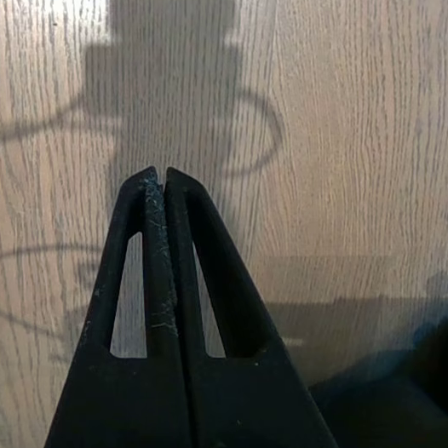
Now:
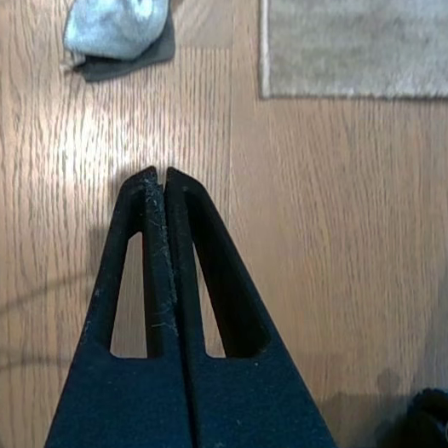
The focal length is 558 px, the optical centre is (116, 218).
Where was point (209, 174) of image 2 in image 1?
[244, 42]
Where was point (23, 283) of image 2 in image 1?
[11, 183]
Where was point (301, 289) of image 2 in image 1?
[351, 184]
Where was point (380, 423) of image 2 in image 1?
[421, 325]
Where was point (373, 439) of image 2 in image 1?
[411, 340]
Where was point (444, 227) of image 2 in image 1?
out of view
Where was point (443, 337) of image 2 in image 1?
out of view
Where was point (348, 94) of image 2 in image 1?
out of view
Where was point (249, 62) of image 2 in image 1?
out of view
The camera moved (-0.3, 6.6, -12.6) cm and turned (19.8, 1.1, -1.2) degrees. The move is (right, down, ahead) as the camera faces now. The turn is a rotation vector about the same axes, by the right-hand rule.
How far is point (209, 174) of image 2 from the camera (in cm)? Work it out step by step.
Match in image 1: (244, 42)
Lens distortion: small
With the camera's turn undone = (244, 42) rotated by (-19.8, -1.1, 1.2) degrees = (229, 243)
Disparity in y = 243 − 174 = 69 px
Pixels from centre = 243 − 218 = 25 px
Depth = (focal length × move down − pixels from centre × move ahead) / disparity = (558 × 6.6 − 25 × (-12.6)) / 69 = (3682.8 − (-315)) / 69 = 3997.8 / 69 = 57.9 cm
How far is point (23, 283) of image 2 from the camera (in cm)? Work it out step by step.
Match in image 1: (11, 183)
Lens distortion: small
With the camera's turn undone = (11, 183) rotated by (-19.8, -1.1, 1.2) degrees = (-6, 378)
Disparity in y = 378 − 283 = 95 px
Pixels from centre = 378 − 218 = 160 px
Depth = (focal length × move down − pixels from centre × move ahead) / disparity = (558 × 6.6 − 160 × (-12.6)) / 95 = (3682.8 − (-2016)) / 95 = 5698.8 / 95 = 60.0 cm
